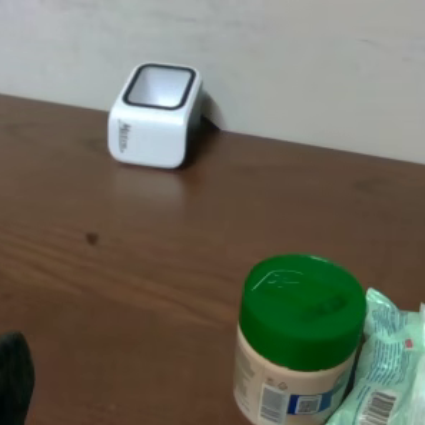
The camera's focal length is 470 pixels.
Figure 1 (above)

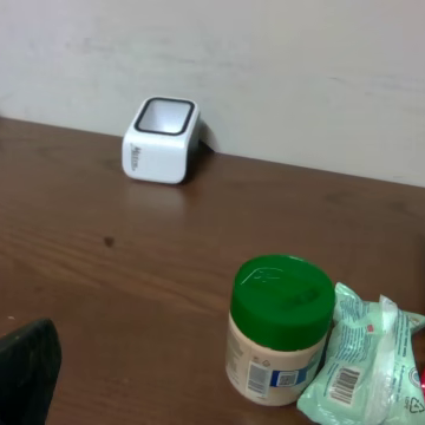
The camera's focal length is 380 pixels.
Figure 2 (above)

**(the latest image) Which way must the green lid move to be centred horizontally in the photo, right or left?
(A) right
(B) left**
(B)

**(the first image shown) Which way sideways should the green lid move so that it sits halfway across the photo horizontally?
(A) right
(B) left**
(B)

